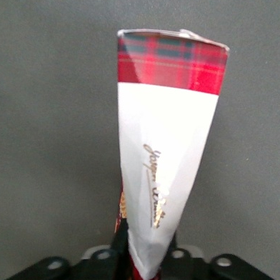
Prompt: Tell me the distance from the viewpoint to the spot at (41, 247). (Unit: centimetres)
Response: about 23.4 centimetres

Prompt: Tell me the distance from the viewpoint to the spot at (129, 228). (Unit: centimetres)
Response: about 11.2 centimetres

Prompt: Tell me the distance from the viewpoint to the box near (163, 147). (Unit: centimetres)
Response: about 9.5 centimetres

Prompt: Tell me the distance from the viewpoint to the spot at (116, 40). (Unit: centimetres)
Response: about 19.4 centimetres

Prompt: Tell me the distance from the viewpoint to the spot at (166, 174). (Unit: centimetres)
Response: about 9.7 centimetres

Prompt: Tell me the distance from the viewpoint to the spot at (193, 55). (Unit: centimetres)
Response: about 9.3 centimetres

